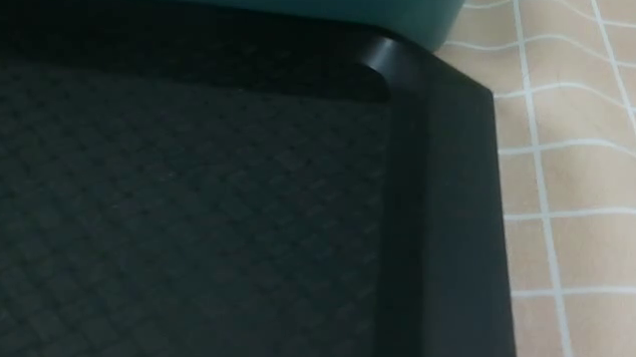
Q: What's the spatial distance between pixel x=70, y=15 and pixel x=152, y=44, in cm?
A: 3.7
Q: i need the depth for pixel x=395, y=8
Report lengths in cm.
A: 39.3
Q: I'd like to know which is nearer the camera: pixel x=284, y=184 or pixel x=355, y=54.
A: pixel x=284, y=184
